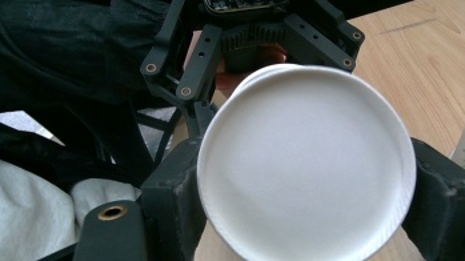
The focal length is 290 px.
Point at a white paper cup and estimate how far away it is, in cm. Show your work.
Position in the image: (305, 161)
Edge pixels: (231, 247), (381, 96)
Size in the image = √((381 − 231)² + (247 − 96)²) = 213 px
Real size ≈ 5.0 cm
Depth = focal length × real size / size in the image = 290 × 5.0 / 213 = 6.8 cm
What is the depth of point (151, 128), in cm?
142.9
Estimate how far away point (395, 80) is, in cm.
34.7
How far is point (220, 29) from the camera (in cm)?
16.0
